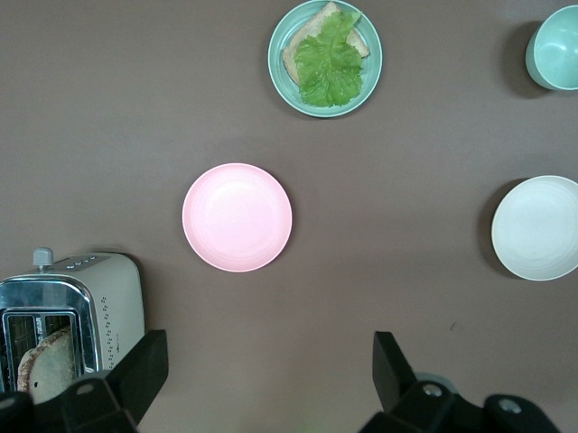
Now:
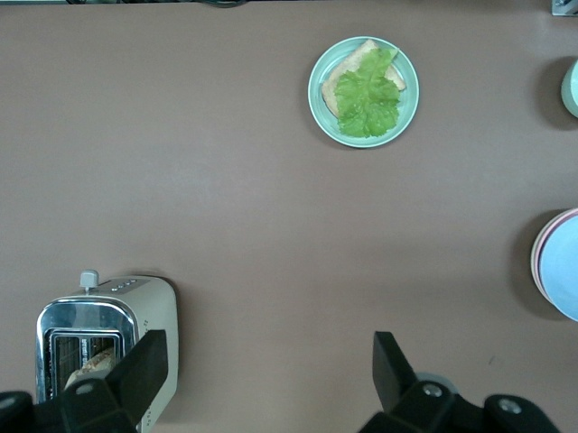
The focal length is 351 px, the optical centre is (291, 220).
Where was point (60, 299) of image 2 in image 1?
[11, 278]
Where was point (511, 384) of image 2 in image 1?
[471, 349]
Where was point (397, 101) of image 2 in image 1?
[360, 68]
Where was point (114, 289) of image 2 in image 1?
[70, 266]
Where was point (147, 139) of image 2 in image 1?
[101, 110]
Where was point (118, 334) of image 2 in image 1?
[74, 311]
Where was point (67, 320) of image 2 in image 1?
[19, 299]
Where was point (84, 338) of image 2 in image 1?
[38, 317]
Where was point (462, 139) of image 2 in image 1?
[427, 108]
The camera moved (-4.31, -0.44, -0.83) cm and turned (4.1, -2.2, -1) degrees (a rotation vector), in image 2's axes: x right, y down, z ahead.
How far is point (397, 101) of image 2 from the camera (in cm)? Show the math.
In image 1: (360, 68)
Lens distortion: small
Corrected for the turn = (360, 68) rotated by (-4.1, 2.2, 1) degrees = (374, 97)
Parallax in x = 374 - 397 = -23 px
Pixels from centre = 374 - 291 = 83 px
Depth = (focal length * move right - pixels from centre * move ahead) / parallax = (351 * (-4.31) - 83 * (-0.83)) / (-23) = (-1512.81 - (-68.89)) / (-23) = -1443.92 / (-23) = 62.8 cm
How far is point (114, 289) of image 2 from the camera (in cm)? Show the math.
In image 1: (70, 266)
Lens distortion: small
Corrected for the turn = (70, 266) rotated by (-4.1, 2.2, 1) degrees = (85, 287)
Parallax in x = 85 - 114 = -29 px
Pixels from centre = 85 - 291 = -206 px
Depth = (focal length * move right - pixels from centre * move ahead) / parallax = (351 * (-4.31) - (-206) * (-0.83)) / (-29) = (-1512.81 - 170.98) / (-29) = -1683.79 / (-29) = 58.1 cm
